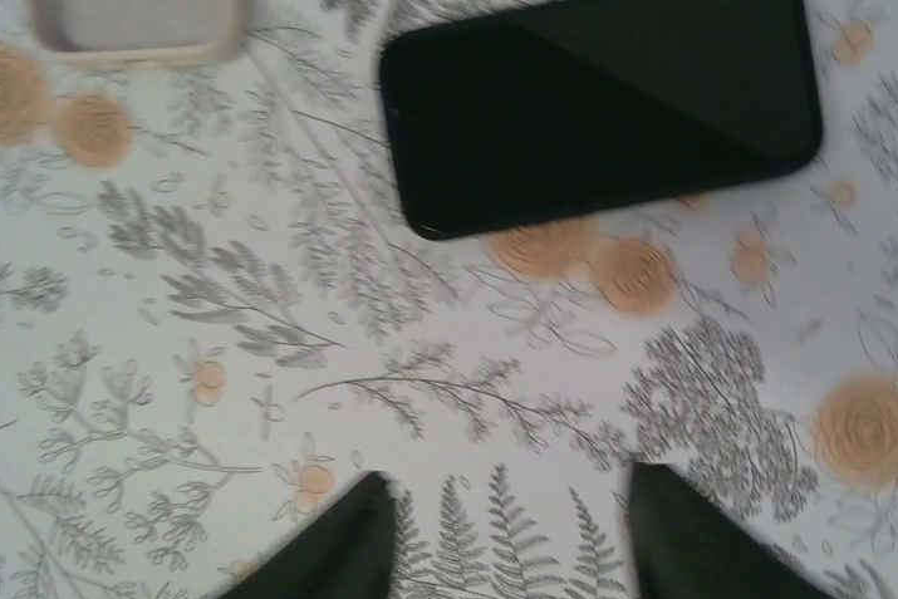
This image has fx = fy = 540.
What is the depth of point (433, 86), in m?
0.191
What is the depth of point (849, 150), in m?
0.197
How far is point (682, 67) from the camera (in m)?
0.188
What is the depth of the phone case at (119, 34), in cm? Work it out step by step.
Real size ≈ 8.1 cm
Edge pixels: (33, 34), (243, 34)
Size in pixels = 243 − 33 = 210 px
Distance from the camera = focal length × real size / size in pixels = 540 × 8.1 / 210 = 20.8 cm
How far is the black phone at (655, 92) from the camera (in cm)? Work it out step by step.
Real size ≈ 15.1 cm
Edge pixels: (388, 140), (812, 64)
Size in pixels = √((812 − 388)² + (140 − 64)²) = 431 px
Distance from the camera = focal length × real size / size in pixels = 540 × 15.1 / 431 = 18.9 cm
